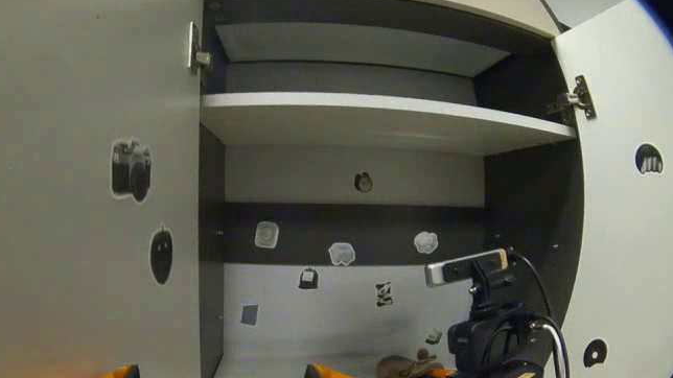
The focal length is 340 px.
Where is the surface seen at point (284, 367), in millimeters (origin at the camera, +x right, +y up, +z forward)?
(-71, -360, 518)

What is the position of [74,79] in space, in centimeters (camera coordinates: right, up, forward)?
(-10.6, 5.9, 10.5)

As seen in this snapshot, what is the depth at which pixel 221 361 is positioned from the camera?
49.7 cm

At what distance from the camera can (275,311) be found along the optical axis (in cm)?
56.2

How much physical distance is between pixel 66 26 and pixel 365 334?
64.9 centimetres

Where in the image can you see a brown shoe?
(404, 365)

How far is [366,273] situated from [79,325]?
0.522 m

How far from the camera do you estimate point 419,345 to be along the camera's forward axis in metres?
0.593

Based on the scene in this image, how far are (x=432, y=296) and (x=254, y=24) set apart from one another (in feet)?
1.971

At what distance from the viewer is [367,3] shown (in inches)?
14.52

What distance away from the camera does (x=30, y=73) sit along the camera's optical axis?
76mm

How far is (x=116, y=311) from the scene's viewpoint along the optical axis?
13.2 cm

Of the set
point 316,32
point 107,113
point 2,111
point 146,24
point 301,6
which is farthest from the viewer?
point 316,32

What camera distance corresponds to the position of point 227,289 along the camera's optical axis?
552mm

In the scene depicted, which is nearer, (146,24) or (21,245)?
(21,245)

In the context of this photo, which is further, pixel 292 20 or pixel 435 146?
pixel 435 146

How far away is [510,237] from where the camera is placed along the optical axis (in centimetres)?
52.4

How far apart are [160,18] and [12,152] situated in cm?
19.2
